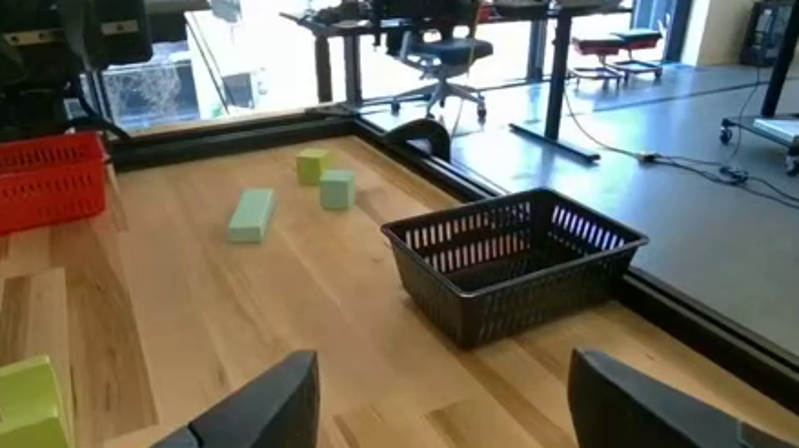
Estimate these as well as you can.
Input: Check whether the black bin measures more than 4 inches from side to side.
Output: Yes
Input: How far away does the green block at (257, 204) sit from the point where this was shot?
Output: 22.5 inches
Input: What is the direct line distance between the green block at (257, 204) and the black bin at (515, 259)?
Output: 10.0 inches
